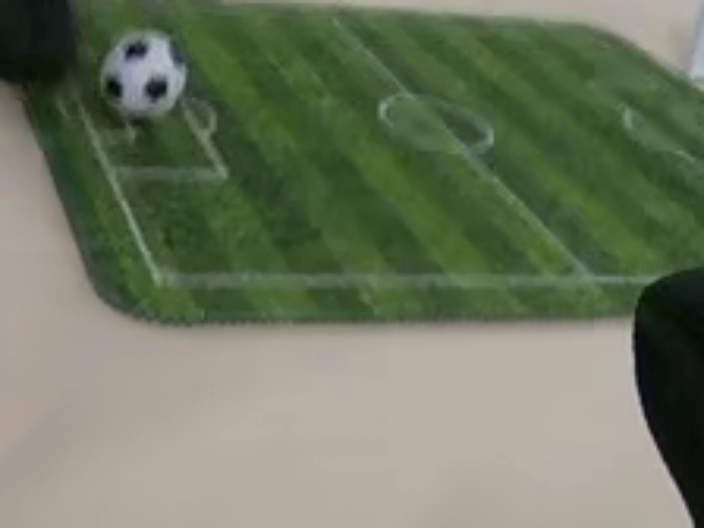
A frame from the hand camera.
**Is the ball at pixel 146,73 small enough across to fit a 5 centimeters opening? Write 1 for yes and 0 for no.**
1

